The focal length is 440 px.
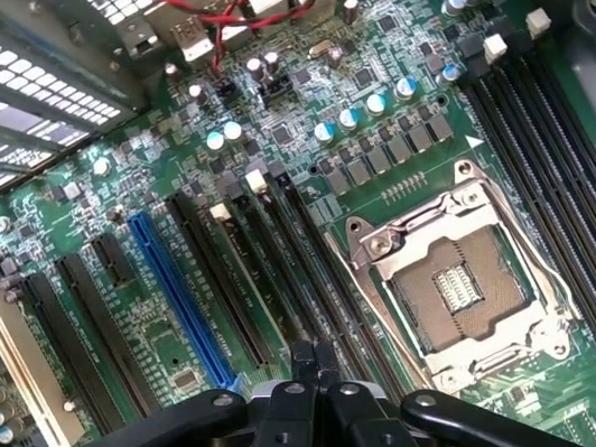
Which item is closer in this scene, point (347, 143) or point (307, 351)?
point (307, 351)

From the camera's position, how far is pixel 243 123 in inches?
8.15

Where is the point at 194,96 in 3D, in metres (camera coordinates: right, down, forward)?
(-0.046, -0.056, 0.195)

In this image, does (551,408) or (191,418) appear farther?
(551,408)

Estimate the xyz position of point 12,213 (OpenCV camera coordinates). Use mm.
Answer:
(-141, -5, 210)

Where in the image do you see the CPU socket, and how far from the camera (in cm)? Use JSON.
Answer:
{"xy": [453, 286], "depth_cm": 20.5}

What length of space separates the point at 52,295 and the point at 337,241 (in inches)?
5.51

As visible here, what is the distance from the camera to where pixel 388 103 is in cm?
20.5

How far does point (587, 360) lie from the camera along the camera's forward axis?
0.204 meters

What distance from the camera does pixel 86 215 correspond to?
209 millimetres

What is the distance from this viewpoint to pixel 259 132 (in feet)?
0.679

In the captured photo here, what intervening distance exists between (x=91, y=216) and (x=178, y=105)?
0.068 metres

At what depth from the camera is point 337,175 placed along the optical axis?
0.654 feet

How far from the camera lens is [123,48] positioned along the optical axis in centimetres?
18.7

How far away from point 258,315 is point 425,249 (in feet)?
0.270

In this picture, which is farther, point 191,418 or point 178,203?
point 178,203

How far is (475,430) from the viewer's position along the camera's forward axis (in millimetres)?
92

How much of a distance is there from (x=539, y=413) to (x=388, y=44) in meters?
0.184
